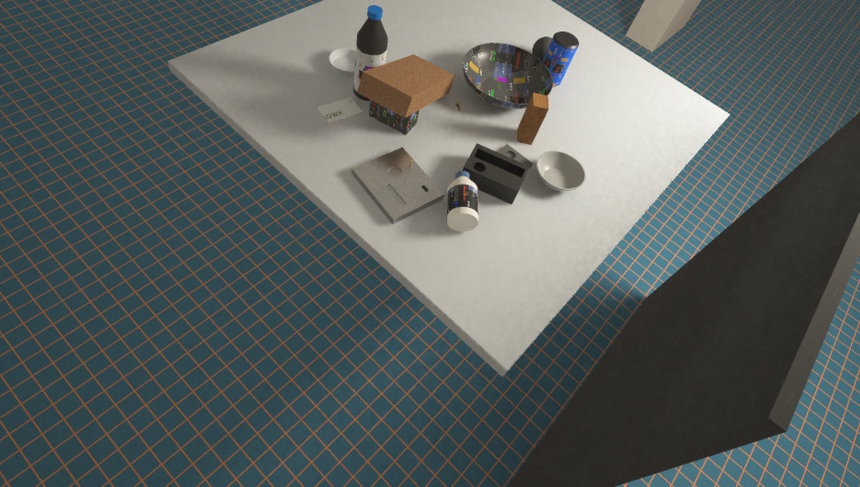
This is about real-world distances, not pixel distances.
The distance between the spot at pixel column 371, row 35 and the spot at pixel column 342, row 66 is 0.198 meters.
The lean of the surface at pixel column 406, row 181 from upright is 89 deg.
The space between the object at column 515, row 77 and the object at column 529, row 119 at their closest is 0.020 meters.
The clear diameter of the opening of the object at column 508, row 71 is 0.221 meters.
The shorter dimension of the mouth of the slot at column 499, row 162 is 0.027 meters.
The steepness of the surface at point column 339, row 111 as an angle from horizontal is 0 deg.
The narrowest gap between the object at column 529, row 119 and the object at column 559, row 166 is 0.052 meters.
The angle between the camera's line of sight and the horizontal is 55 deg.
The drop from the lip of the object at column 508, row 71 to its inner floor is 0.055 meters.
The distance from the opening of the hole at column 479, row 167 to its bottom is 0.014 meters.
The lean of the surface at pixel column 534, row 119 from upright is 0 deg.
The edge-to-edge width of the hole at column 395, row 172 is 0.029 meters.
